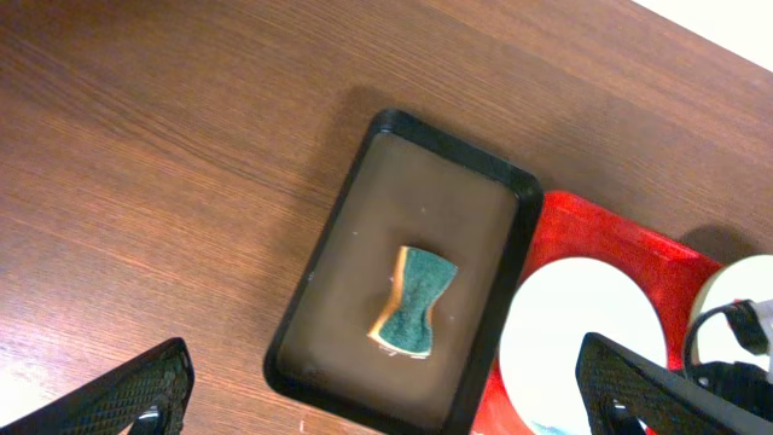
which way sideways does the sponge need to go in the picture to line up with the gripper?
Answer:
Left
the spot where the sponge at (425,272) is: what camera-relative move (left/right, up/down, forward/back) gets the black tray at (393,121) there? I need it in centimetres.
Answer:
3.1 centimetres to the right, 14.8 centimetres down and 2.1 centimetres back
